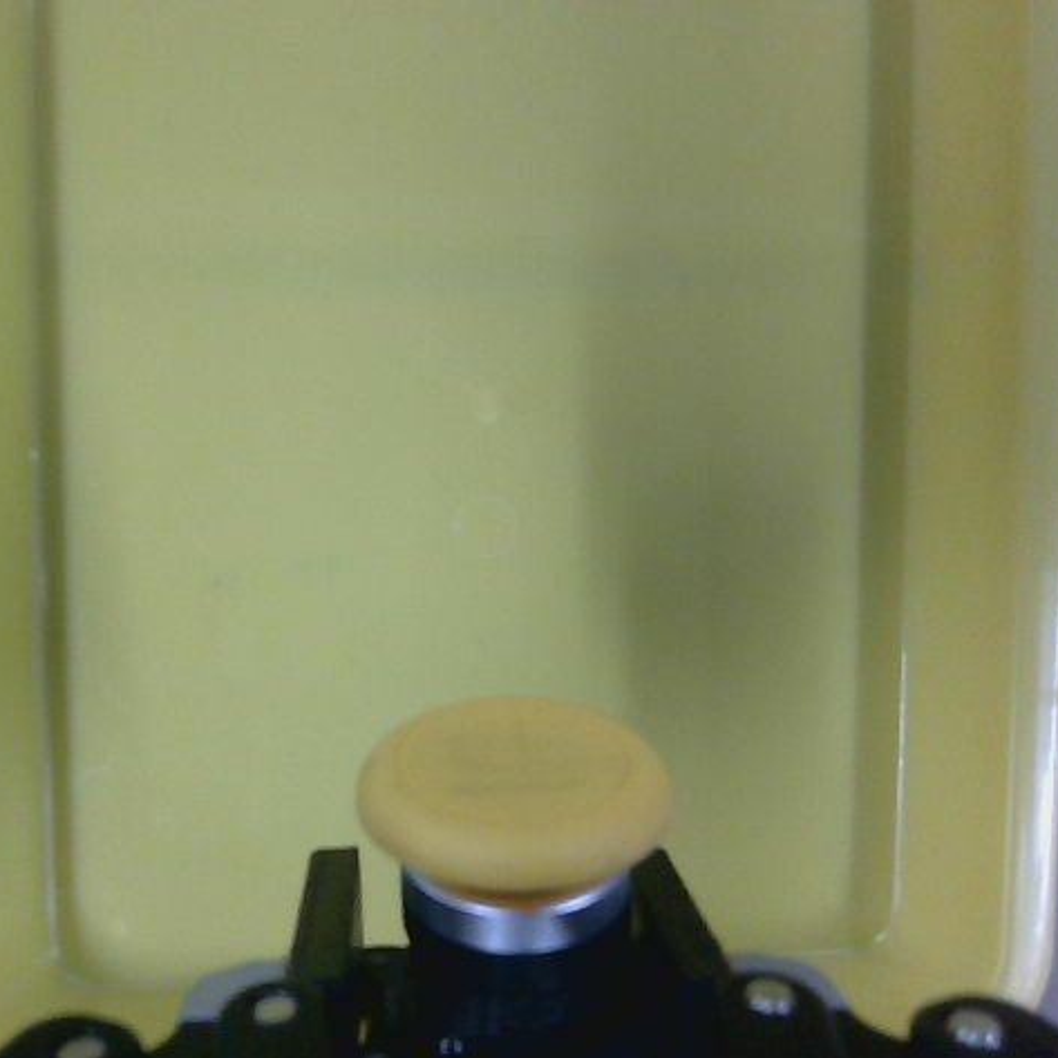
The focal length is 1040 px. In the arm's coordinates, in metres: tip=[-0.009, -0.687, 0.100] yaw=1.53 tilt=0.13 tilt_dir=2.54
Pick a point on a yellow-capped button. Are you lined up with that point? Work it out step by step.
Yellow-capped button: at (508, 799)
Going straight down, the gripper lands at: (433, 770)
Gap right in the picture: about 0.000 m
Gap up in the picture: about 0.024 m (measured in the arm's xy plane; from this camera angle, the point appears below the landing spot)
Picture right, in the arm's axes = (cos(yaw), sin(yaw)) = (cos(1.53), sin(1.53)) = (0.041, 0.999)
Picture up, in the arm's axes = (-sin(yaw), cos(yaw)) = (-0.999, 0.041)
Move = gap right * picture right + gap up * picture up = 0.000 * (0.041, 0.999) + 0.024 * (-0.999, 0.041) = (-0.024, 0.001) m
Goal = tip + move = (-0.009, -0.687) + (-0.024, 0.001) = (-0.033, -0.686) m
Length of the move = sqrt((-0.024)^2 + 0.001^2) = 0.024 m
Lined up (within 0.02 m)? 0.024 >= 0.02, so no
